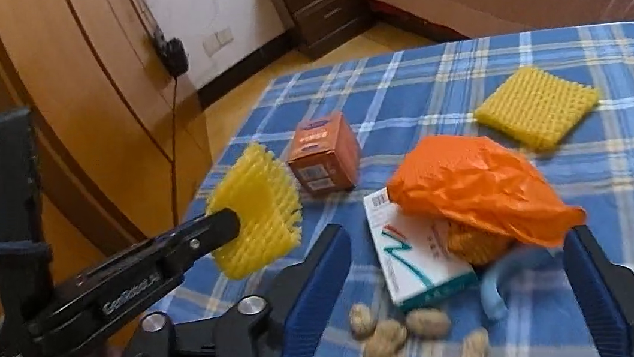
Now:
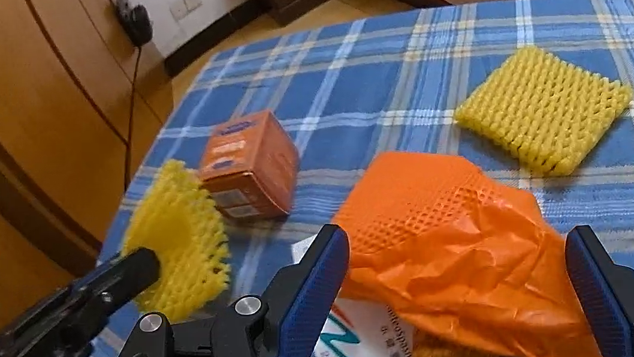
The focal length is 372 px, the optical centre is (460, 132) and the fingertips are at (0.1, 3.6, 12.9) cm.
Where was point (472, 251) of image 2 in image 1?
[483, 174]
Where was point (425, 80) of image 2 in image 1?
[452, 94]
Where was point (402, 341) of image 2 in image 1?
[440, 243]
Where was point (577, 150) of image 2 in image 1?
[557, 131]
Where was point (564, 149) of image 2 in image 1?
[547, 130]
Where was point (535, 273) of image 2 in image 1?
[521, 187]
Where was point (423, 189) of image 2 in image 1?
[453, 151]
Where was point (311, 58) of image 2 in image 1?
[362, 81]
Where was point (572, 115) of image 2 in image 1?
[554, 110]
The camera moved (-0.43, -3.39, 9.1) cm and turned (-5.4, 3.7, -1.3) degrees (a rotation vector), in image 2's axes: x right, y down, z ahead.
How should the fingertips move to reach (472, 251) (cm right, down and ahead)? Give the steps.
Match in image 1: (483, 174)
Lens distortion: small
With the camera's turn undone = (483, 174) rotated by (5.4, -3.7, 1.3) degrees = (458, 139)
Shift in y = 139 - 251 = -112 px
Pixels from centre = 139 - 132 = 7 px
Depth = (focal length * move down - pixels from centre * move ahead) / shift = (372 * (-3.39) - 7 * 9.1) / (-112) = (-1261.08 - 63.7) / (-112) = -1324.78 / (-112) = 11.8 cm
Right of the camera = (x - centre x) * depth / focal length = (472 - 460) * 11.8 / 372 = 0.4 cm
Down from the camera = (y - centre y) * depth / focal length = (251 - 132) * 11.8 / 372 = 3.8 cm
From the fingertips = (right, down, depth) - fingertips = (0.4, 3.8, 11.8) - (0.1, 3.6, 12.9) = (0.3, 0.2, -1.1) cm
Between the fingers? yes
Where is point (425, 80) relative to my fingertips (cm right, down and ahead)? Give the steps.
Match in image 1: (452, 94)
Lens distortion: small
With the camera's turn undone = (452, 94) rotated by (5.4, -3.7, 1.3) degrees = (429, 57)
Shift in y = 57 - 80 = -23 px
Pixels from centre = 57 - 132 = -75 px
Depth = (focal length * move down - pixels from centre * move ahead) / shift = (372 * (-3.39) - (-75) * 9.1) / (-23) = (-1261.08 - (-682.5)) / (-23) = -578.58 / (-23) = 25.2 cm
Right of the camera = (x - centre x) * depth / focal length = (425 - 460) * 25.2 / 372 = -2.4 cm
Down from the camera = (y - centre y) * depth / focal length = (80 - 132) * 25.2 / 372 = -3.5 cm
From the fingertips = (right, down, depth) - fingertips = (-2.4, -3.5, 25.2) - (0.1, 3.6, 12.9) = (-2.5, -7.1, 12.3) cm
Between the fingers? no
